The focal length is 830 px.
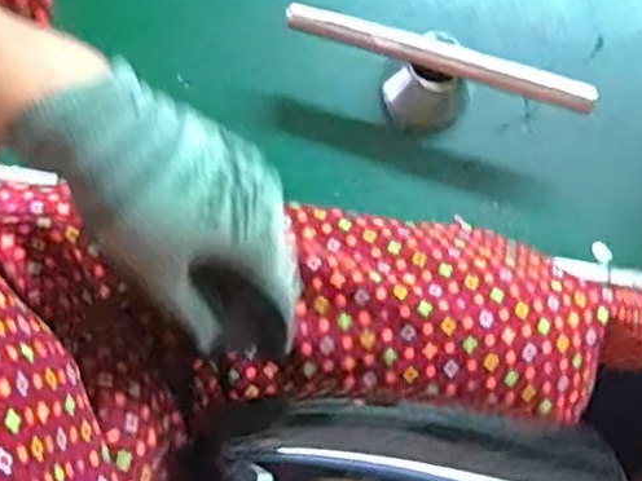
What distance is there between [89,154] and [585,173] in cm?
37.6

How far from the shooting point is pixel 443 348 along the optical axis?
45.0 cm

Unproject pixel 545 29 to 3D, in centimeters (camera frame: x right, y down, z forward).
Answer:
(16.6, -15.7, 60.7)

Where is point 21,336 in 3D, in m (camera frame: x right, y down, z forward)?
(-0.111, 0.035, 0.308)

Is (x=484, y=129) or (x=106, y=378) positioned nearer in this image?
(x=106, y=378)

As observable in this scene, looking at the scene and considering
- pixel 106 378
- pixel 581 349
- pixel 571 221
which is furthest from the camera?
pixel 571 221

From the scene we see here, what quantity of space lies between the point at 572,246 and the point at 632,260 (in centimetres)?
4.4

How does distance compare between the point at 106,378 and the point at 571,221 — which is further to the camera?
the point at 571,221

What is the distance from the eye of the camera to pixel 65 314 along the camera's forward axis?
39.2cm

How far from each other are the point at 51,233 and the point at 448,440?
0.727 feet

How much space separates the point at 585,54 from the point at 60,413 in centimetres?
45.9

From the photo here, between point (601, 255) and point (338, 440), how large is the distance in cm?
27.6

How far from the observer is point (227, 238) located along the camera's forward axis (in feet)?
1.129

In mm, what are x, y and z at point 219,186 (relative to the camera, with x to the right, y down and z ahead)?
(-43, -23, 347)

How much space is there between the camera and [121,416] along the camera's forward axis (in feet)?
1.225

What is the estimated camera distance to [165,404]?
41.1 cm

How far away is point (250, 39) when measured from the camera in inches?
22.96

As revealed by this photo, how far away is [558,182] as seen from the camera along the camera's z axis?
57.6cm

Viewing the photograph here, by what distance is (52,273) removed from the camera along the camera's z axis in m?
0.406

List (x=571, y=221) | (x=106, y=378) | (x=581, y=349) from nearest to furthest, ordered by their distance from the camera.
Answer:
(x=106, y=378)
(x=581, y=349)
(x=571, y=221)

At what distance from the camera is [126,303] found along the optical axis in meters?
0.446

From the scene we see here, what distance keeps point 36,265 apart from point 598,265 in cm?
36.7
